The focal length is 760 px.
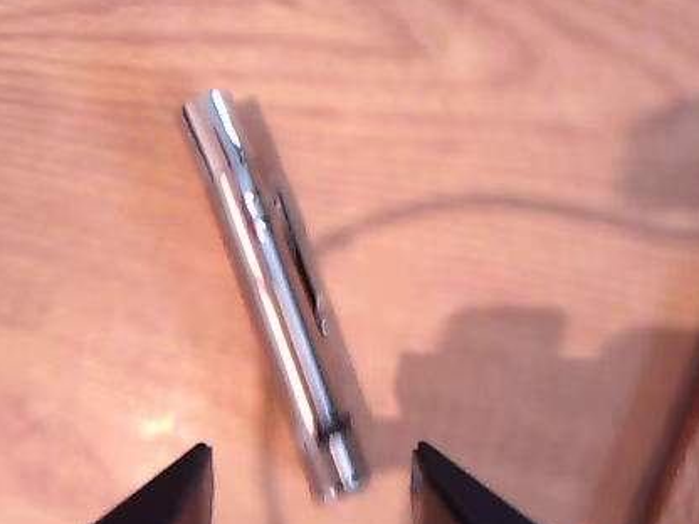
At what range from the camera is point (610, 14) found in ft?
0.695

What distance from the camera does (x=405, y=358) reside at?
208mm

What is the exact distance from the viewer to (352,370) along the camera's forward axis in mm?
210

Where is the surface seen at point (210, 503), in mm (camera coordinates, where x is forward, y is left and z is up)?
(121, 22, -39)

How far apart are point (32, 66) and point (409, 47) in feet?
0.368

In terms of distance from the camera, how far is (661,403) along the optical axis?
201 millimetres

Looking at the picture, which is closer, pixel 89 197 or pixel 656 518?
pixel 656 518

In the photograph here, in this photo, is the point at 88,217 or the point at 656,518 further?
the point at 88,217

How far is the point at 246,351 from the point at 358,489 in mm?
49

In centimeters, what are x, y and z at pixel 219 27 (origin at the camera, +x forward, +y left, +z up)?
(22.3, 3.8, 6.8)

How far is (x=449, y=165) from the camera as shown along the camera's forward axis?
0.212 m

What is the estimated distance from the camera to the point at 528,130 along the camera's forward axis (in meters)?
0.211

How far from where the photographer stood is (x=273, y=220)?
0.668ft

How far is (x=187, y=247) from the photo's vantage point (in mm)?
218

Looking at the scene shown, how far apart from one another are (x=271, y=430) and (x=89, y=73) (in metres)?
0.119

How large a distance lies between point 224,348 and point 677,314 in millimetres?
120

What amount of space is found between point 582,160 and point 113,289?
0.135 m

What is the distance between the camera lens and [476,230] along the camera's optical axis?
0.210m

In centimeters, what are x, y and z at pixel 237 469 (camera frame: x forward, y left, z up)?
(21.0, 3.1, -5.8)

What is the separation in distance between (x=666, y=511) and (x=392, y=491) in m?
0.068
